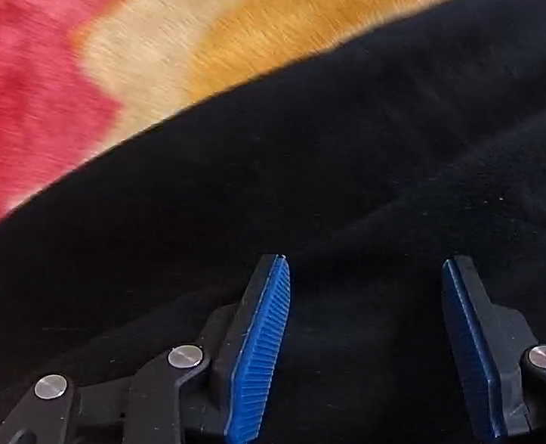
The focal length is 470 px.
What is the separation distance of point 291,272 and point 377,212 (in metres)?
0.026

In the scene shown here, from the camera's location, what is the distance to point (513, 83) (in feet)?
0.386

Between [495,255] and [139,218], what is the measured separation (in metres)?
0.091

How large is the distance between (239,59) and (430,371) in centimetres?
9.8

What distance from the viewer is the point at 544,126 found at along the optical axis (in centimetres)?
11.3

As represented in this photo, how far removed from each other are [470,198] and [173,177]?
7.6 cm

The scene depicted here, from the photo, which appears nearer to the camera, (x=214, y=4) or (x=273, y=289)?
(x=273, y=289)

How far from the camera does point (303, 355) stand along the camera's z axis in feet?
0.358

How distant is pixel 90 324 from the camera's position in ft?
0.386

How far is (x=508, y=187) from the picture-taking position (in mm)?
111

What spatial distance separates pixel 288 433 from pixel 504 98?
105mm

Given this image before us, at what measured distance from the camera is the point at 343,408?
10.4 cm

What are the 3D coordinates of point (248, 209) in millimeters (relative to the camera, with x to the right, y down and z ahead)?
(-6, -3, 119)

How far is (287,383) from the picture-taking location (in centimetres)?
10.7

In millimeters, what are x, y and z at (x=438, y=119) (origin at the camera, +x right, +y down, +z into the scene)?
(44, -27, 118)

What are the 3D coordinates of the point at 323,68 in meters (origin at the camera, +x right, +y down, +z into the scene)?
(0.013, -0.042, 0.124)

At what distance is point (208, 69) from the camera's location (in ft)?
0.429

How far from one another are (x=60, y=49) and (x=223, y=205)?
0.084 meters

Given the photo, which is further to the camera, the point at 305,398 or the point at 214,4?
the point at 214,4

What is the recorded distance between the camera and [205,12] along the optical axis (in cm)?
13.8
